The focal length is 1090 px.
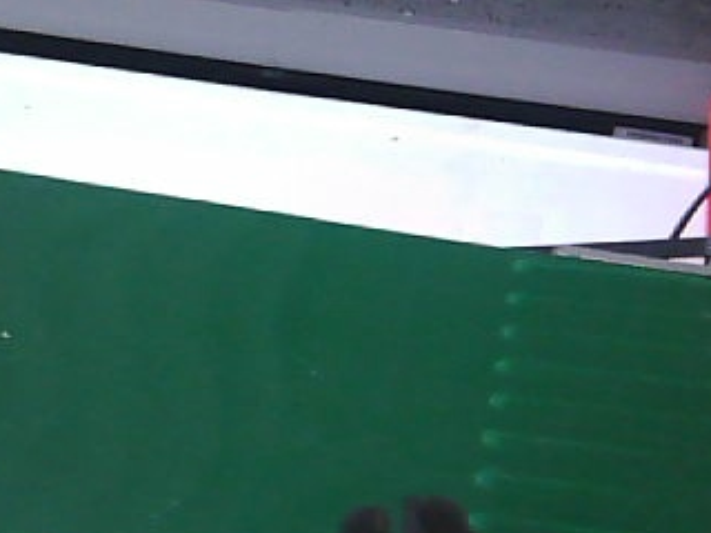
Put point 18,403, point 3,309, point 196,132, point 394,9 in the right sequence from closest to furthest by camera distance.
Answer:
point 18,403 < point 3,309 < point 394,9 < point 196,132

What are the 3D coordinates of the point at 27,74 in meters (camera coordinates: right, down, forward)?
(-0.172, -0.101, 0.587)

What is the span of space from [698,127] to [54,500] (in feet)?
1.196

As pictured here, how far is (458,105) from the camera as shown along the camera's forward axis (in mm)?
560

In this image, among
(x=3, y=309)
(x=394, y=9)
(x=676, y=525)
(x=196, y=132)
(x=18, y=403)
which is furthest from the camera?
(x=196, y=132)

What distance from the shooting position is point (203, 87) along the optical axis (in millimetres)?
577

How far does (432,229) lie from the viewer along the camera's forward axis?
0.495 m

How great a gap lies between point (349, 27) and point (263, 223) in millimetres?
181

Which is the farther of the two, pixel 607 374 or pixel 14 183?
pixel 14 183

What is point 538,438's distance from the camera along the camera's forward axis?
0.327 m

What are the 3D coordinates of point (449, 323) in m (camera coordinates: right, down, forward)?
(0.031, 0.019, 0.360)

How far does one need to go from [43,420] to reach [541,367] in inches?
6.09

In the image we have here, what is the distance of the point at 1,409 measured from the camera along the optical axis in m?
0.338

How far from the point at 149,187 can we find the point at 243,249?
0.150 m

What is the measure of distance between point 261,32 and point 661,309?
280 millimetres

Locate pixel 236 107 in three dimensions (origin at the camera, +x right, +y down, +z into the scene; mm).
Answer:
(-61, -81, 563)

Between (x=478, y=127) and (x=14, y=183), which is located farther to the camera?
(x=478, y=127)

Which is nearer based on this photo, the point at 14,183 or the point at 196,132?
the point at 14,183

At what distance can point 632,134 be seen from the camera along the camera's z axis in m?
0.543

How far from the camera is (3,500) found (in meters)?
0.315

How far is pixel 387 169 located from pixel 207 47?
12.4 centimetres

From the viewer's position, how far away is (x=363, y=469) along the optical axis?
0.320 m

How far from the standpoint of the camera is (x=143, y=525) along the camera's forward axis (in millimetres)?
308
